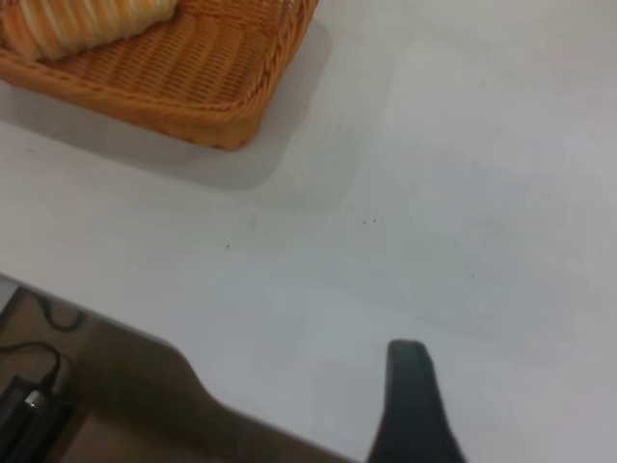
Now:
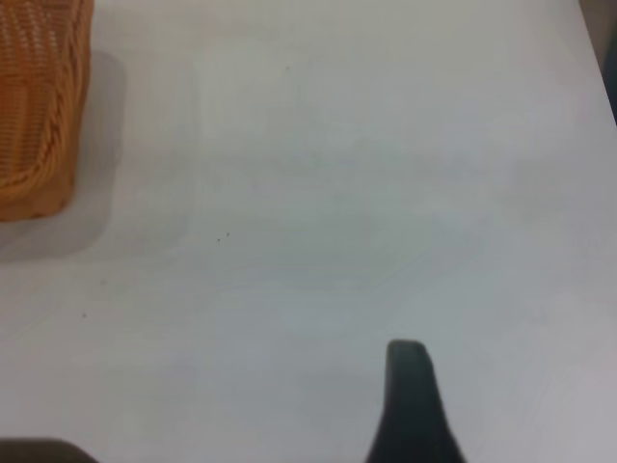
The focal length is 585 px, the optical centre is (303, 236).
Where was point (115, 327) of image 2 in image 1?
[251, 266]
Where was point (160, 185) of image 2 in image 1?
[330, 155]
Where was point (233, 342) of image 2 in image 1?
[350, 319]
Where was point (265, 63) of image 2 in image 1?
[465, 72]
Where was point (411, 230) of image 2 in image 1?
[559, 277]
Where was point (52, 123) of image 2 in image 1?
[265, 69]
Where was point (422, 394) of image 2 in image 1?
on the gripper
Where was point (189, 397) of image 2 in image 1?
[295, 353]
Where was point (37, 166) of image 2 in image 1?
[241, 101]
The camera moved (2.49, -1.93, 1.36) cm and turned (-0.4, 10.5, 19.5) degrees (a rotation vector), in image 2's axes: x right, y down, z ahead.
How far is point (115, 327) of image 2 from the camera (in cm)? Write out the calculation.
Match in image 1: (251, 266)
Lens distortion: small
Corrected for the turn = (251, 266) rotated by (0.4, -10.5, -19.5) degrees = (155, 297)
Parallax in x = 155 − 115 = 40 px
Pixels from centre = 155 − 303 = -148 px
Depth = (focal length × move right − pixels from centre × move ahead) ÷ parallax = (585 × 2.49 − (-148) × 1.36) ÷ 40 = (1456.65 − (-201.28)) ÷ 40 = 1657.93 ÷ 40 = 41.4 cm
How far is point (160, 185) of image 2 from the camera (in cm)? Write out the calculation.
Match in image 1: (330, 155)
Lens distortion: small
Corrected for the turn = (330, 155) rotated by (0.4, -10.5, -19.5) degrees = (194, 164)
Parallax in x = 194 − 160 = 34 px
Pixels from centre = 194 − 303 = -109 px
Depth = (focal length × move right − pixels from centre × move ahead) ÷ parallax = (585 × 2.49 − (-109) × 1.36) ÷ 34 = (1456.65 − (-148.24)) ÷ 34 = 1604.89 ÷ 34 = 47.2 cm
